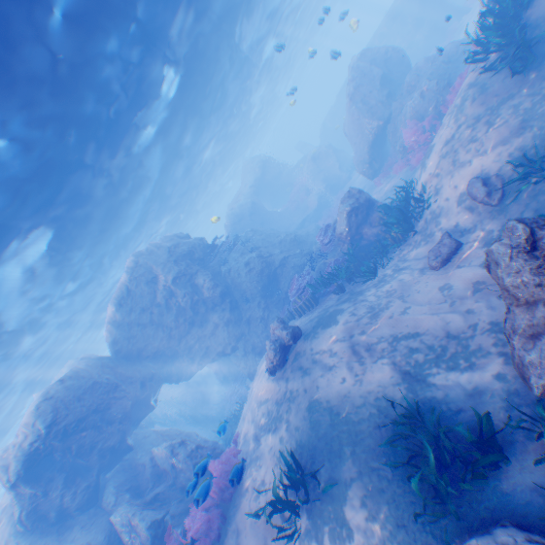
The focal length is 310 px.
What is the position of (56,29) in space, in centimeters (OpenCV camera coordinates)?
(-571, -646, 849)

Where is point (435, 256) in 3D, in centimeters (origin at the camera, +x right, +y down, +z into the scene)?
(491, -47, 909)

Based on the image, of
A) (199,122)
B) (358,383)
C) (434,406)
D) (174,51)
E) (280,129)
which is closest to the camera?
(434,406)

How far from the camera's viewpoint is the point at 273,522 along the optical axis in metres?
7.15

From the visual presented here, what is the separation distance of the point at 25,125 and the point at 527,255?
12819mm

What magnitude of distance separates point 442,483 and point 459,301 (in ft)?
13.4

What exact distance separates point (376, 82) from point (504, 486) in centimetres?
2221

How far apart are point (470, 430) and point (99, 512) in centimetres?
1314

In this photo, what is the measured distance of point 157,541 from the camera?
9.42 meters

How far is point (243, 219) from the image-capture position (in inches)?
1117

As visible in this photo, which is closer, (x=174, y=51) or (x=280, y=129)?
(x=174, y=51)

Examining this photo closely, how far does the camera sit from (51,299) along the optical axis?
18153mm

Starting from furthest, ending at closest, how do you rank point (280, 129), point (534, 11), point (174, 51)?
point (280, 129) → point (174, 51) → point (534, 11)

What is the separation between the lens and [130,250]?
25.9 meters

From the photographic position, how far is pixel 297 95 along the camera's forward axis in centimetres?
6960

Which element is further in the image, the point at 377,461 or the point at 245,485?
the point at 245,485

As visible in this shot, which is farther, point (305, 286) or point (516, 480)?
point (305, 286)

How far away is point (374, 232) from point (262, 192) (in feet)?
74.0

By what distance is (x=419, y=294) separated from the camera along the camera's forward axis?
8622 mm

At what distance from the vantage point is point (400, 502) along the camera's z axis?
550cm

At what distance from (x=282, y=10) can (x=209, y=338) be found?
25.6 metres

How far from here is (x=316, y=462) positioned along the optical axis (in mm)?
7105

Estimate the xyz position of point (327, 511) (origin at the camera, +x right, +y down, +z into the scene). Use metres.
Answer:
(1.15, 4.91, 6.38)
